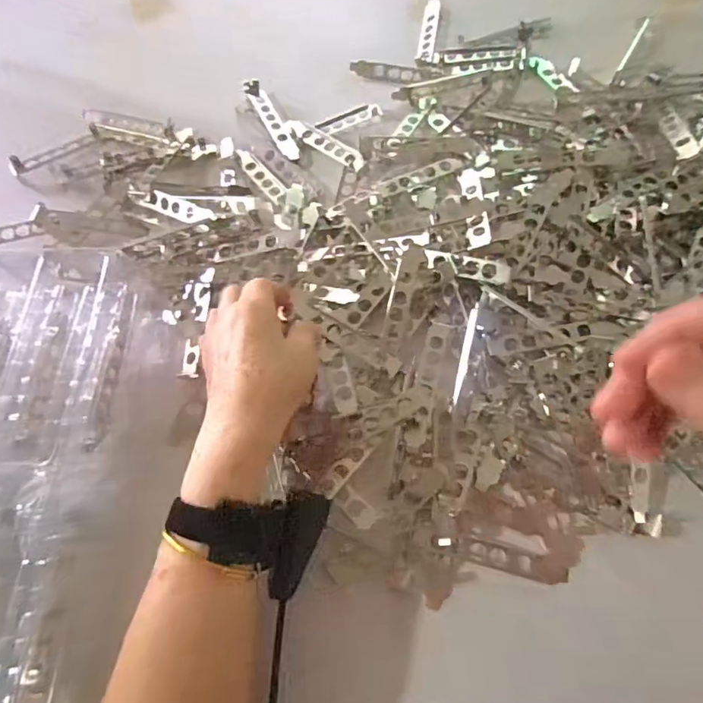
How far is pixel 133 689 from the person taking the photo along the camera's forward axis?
272mm

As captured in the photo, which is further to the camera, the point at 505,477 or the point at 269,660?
the point at 505,477

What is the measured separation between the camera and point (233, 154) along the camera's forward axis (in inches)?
22.15

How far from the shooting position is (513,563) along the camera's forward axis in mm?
363

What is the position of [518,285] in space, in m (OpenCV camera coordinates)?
(0.152, -0.059, 0.443)

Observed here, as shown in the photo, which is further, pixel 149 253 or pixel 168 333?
pixel 149 253

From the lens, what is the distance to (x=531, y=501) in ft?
1.241

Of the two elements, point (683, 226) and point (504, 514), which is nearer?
point (504, 514)

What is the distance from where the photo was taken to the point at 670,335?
19.0 centimetres

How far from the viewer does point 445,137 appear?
532 millimetres

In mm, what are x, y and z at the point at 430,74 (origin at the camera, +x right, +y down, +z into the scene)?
(95, -330, 600)

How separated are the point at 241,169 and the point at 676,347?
1.598ft

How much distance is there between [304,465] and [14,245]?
15.34 inches

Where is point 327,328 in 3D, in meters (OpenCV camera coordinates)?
(-0.020, -0.019, 0.431)

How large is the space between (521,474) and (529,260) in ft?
0.633

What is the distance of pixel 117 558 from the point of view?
387mm

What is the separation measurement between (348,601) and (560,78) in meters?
0.598

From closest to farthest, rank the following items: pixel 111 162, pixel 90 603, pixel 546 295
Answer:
pixel 90 603 → pixel 546 295 → pixel 111 162

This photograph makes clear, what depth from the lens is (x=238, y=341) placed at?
338 millimetres

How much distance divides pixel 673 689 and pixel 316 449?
0.969 ft

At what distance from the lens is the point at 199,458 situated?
31.1cm

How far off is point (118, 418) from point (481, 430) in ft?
0.972

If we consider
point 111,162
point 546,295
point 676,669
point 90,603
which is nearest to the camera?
point 676,669
